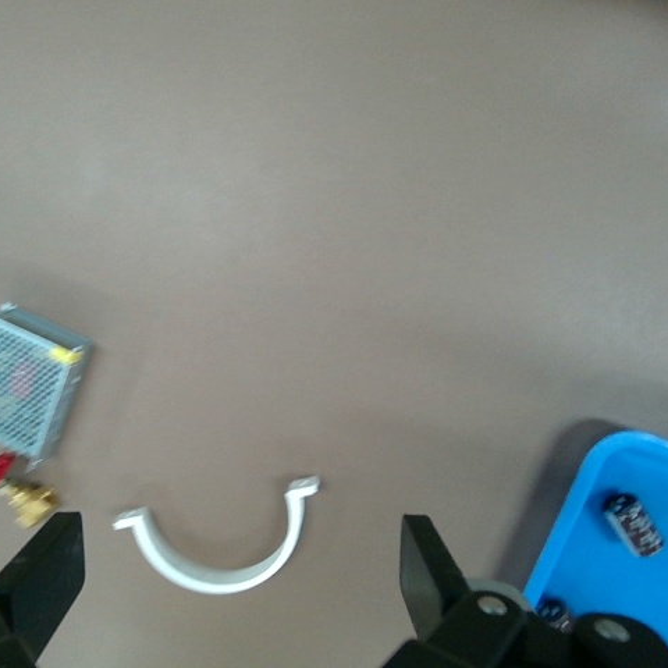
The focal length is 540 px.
For this image, determine the depth of the dark brown cylindrical electrolytic capacitor @ (x=628, y=518). Report lengths in cm. Format: JSON -> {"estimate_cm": 45.1}
Not the length, the width: how wide is the dark brown cylindrical electrolytic capacitor @ (x=628, y=518) (cm)? Format: JSON -> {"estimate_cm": 2.8}
